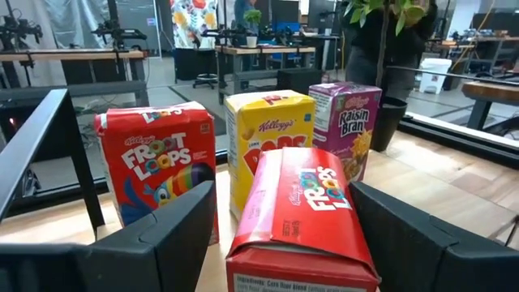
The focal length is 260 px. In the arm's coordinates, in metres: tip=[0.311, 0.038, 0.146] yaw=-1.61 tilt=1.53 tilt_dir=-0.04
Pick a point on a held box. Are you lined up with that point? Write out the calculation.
Held box: pixel (300, 202)
Going straight down, the gripper lands at: (285, 194)
Offset right in the picture: about 0.003 m
Offset up in the picture: about -0.020 m
Picture right, in the arm's axes = (cos(yaw), sin(yaw)) = (cos(-1.61), sin(-1.61)) = (-0.039, -0.999)
Picture up, in the arm's axes = (-sin(yaw), cos(yaw)) = (0.999, -0.039)
Move = offset right * picture right + offset up * picture up = 0.003 * (-0.039, -0.999) + (-0.020) * (0.999, -0.039) = (-0.020, -0.002) m
New position = tip + move = (0.311, 0.038) + (-0.020, -0.002) = (0.291, 0.036) m
Distance to move = sqrt((-0.020)^2 + (-0.002)^2) = 0.02010 m
Lined up (within 0.02 m)? 0.02010 >= 0.02, so no
